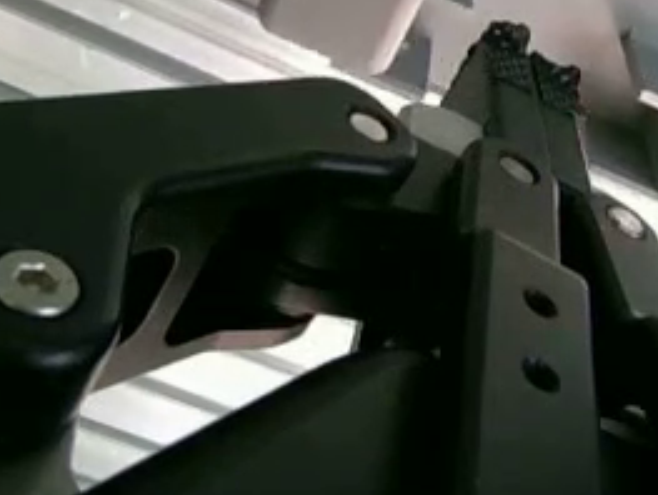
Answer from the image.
Camera-to-spot at (x=364, y=388) range?
Approx. 8.4 cm
What depth does the camera see the spot at (x=6, y=138) at?
Approx. 8.8 cm
Depth reading at the spot at (x=451, y=58)?
Approx. 34.9 cm
Please verify whether the lens is less than 20 cm from the spot at (x=3, y=131). Return a boolean.
True
Measured from the camera, is the spot at (x=118, y=391) farther than the spot at (x=66, y=343)? Return a boolean.
True
the depth at the spot at (x=559, y=201)?
Approx. 12.5 cm
